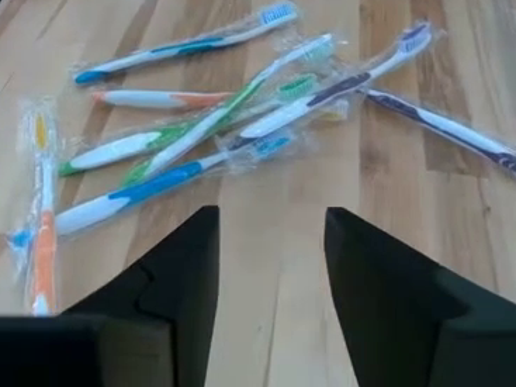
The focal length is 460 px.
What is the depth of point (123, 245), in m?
0.269
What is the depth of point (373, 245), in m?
0.081
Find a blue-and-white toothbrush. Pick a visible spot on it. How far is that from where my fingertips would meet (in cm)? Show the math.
Where the fingertips would meet: at (272, 223), depth ~ 10.9 cm
Blue-and-white toothbrush: at (277, 16), depth ~ 37.8 cm
Forward = object depth - fingertip depth = 37.8 - 10.9 = 26.9 cm
Right of the fingertips ~ 3.0 cm
Down from the fingertips ~ -12.6 cm
Straight-line distance = sqrt(forward**2 + right**2 + down**2) = sqrt(26.9**2 + 3.0**2 + (-12.6)**2) = 29.9 cm
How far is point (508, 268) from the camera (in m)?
0.259
